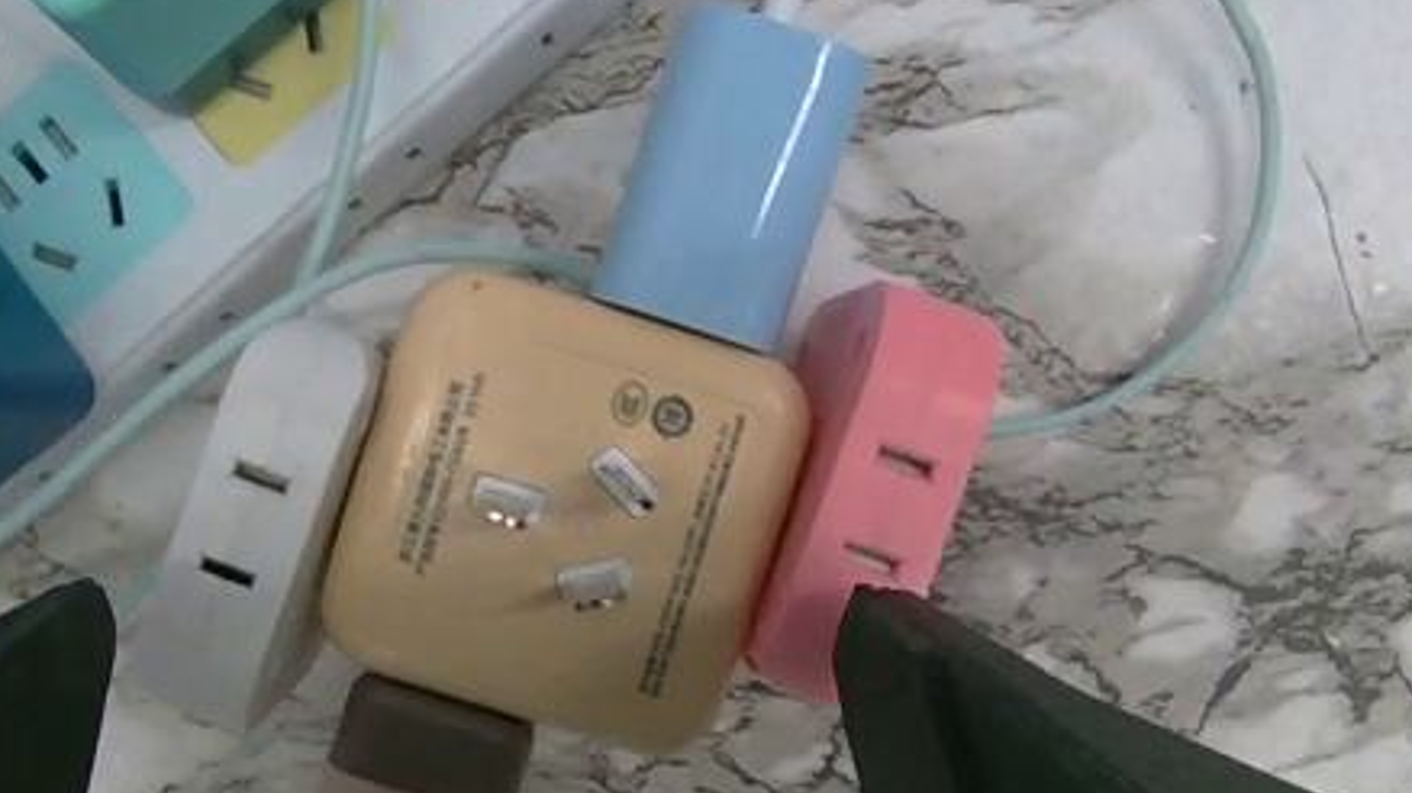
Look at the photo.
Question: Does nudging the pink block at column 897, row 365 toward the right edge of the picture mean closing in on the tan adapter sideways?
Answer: no

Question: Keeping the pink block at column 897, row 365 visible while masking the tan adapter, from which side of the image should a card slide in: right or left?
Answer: left

